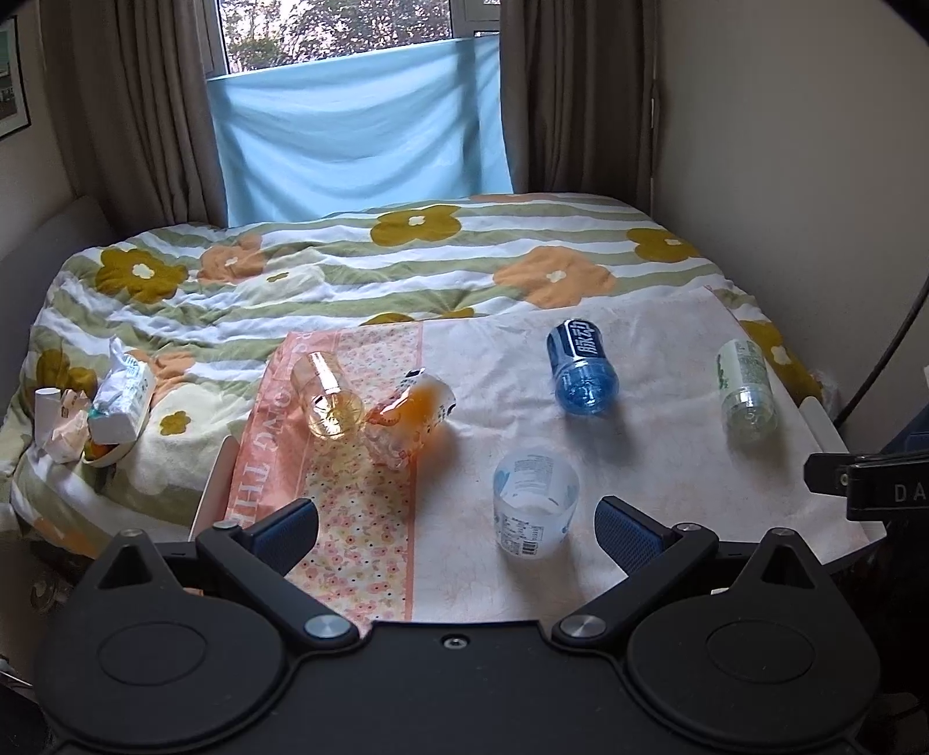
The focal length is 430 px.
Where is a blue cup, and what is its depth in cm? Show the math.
Location: (583, 367)
Edges: (552, 373), (609, 362)
Span in the image = √((609 − 552)² + (373 − 362)²) = 58 px
True span ≈ 5.7 cm
Depth = focal length × true span / span in the image = 430 × 5.7 / 58 = 42.3 cm
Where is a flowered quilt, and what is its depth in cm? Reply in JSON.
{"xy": [348, 279], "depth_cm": 102.1}
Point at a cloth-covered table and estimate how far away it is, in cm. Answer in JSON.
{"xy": [668, 465], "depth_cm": 37.9}
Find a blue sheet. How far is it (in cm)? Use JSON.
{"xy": [353, 134], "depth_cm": 136.3}
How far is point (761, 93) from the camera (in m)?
0.688
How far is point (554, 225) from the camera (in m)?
1.157
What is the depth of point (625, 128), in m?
1.265
